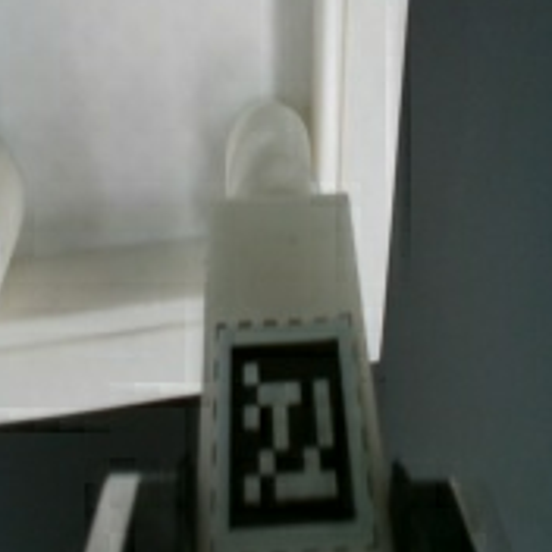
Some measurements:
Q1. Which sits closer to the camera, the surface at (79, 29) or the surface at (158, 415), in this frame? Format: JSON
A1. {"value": "surface at (79, 29)"}

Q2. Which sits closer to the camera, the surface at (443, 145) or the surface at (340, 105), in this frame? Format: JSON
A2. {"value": "surface at (340, 105)"}

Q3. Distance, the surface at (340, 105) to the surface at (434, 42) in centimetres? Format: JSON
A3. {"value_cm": 5.1}

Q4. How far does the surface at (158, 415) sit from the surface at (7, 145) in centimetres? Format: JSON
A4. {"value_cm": 9.7}

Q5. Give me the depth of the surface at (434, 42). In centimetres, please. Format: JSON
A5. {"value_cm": 20.2}

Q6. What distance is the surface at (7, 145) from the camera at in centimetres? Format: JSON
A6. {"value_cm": 19.4}

